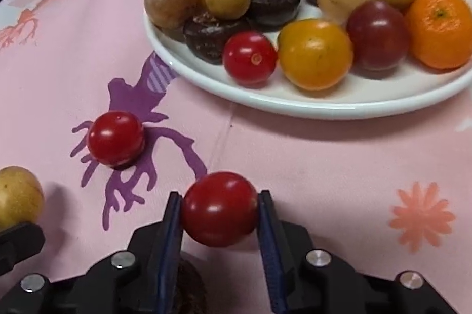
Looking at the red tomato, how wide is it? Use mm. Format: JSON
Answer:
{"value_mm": 27}
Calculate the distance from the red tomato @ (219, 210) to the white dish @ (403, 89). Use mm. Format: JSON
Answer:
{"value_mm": 120}
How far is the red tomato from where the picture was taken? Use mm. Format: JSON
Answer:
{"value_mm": 106}
